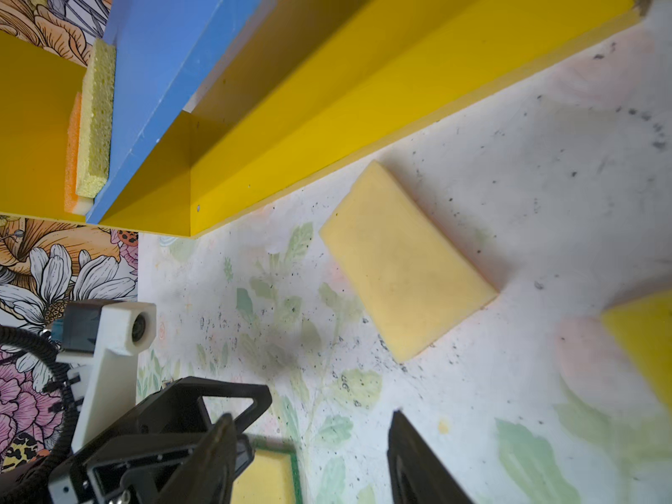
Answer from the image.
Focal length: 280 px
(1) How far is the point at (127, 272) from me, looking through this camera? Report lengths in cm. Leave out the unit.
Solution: 68
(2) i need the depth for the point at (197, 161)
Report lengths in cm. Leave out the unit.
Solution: 43
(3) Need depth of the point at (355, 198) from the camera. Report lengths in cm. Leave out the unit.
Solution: 22
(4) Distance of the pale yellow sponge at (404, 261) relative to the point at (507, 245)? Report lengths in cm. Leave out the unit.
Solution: 6
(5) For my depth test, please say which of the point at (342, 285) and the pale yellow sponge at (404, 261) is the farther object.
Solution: point at (342, 285)
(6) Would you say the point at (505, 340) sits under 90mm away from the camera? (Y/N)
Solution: N
